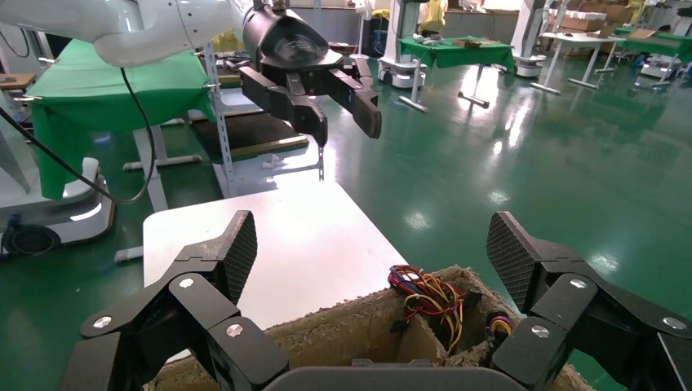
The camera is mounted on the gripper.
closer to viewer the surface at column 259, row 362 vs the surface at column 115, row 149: the surface at column 259, row 362
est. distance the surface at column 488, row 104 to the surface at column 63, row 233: 3.90 meters
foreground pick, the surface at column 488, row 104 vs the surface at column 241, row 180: the surface at column 241, row 180
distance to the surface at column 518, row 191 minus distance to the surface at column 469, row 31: -3.69 meters
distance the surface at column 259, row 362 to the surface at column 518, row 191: 2.68 meters
